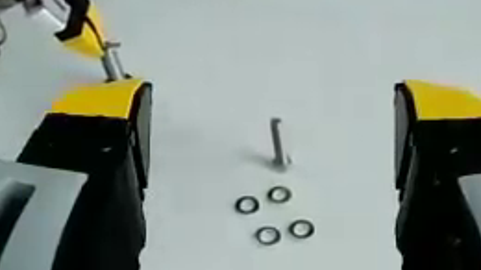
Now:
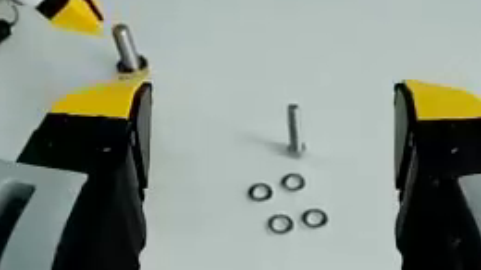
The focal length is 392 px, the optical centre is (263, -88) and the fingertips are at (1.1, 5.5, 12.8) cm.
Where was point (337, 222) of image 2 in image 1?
[324, 232]
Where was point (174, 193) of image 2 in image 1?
[168, 206]
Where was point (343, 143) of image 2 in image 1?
[329, 155]
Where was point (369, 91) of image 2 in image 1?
[354, 102]
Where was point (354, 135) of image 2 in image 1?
[340, 147]
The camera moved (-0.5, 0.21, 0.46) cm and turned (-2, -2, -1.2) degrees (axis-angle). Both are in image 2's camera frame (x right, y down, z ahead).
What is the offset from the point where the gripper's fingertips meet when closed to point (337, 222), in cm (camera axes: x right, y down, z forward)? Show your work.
In image 1: (324, 232)
Lens distortion: too large to triangulate
Depth by eye ≈ 21.3 cm
Right of the camera ≈ 5.3 cm
Down from the camera ≈ 22.4 cm
From the fingertips = (right, down, depth) - fingertips = (5.3, 22.4, 21.3) - (1.1, 5.5, 12.8) = (4.2, 16.9, 8.5) cm
Between the fingers? no
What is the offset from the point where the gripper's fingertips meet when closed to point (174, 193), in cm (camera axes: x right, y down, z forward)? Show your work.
In image 1: (168, 206)
Lens distortion: too large to triangulate
Depth by eye ≈ 24.6 cm
Right of the camera ≈ -7.1 cm
Down from the camera ≈ 22.3 cm
From the fingertips = (right, down, depth) - fingertips = (-7.1, 22.3, 24.6) - (1.1, 5.5, 12.8) = (-8.2, 16.8, 11.8) cm
Between the fingers? no
